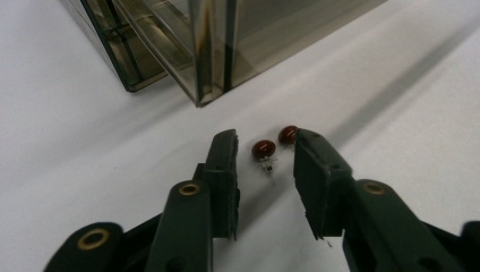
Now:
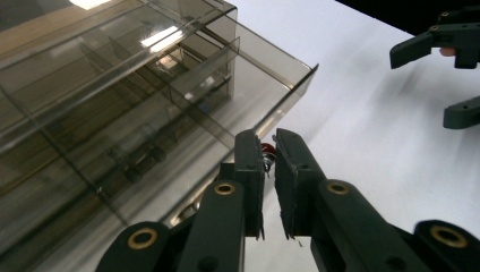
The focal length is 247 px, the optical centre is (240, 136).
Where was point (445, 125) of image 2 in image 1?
out of view
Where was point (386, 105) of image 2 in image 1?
out of view
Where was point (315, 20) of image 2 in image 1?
out of view
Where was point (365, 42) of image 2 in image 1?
out of view
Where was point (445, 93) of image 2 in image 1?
out of view
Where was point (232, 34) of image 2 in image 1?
out of view
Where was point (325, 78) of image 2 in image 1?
out of view
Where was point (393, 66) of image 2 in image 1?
out of view
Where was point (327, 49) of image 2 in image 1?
out of view
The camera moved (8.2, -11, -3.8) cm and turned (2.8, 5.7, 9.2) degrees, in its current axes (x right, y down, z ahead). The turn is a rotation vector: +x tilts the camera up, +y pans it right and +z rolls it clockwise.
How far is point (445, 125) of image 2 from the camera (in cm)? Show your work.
Match in image 1: out of view, so can't triangulate
Depth by eye ~ 19.8 cm
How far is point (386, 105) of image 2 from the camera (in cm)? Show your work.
Match in image 1: out of view, so can't triangulate
Depth by eye ~ 28.3 cm
